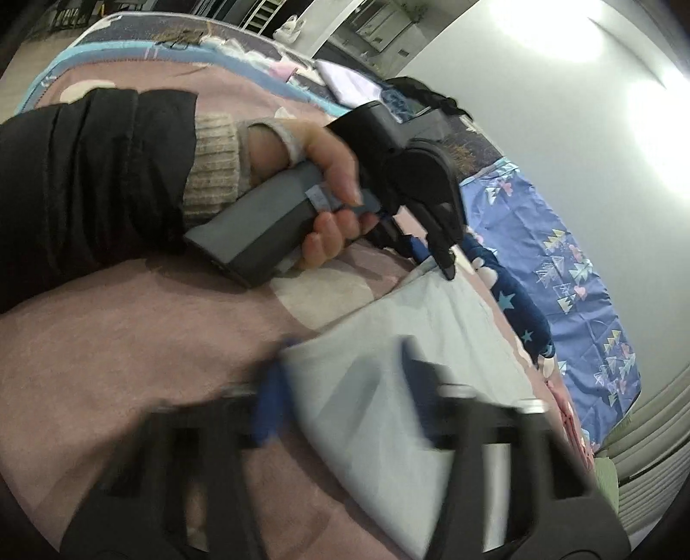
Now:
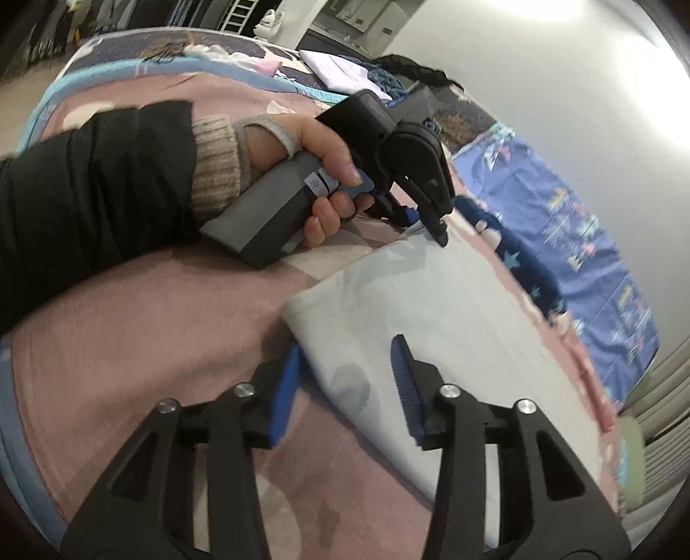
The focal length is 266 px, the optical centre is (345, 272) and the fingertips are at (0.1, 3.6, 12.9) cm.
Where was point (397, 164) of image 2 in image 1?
[406, 185]
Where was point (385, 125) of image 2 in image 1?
[396, 140]
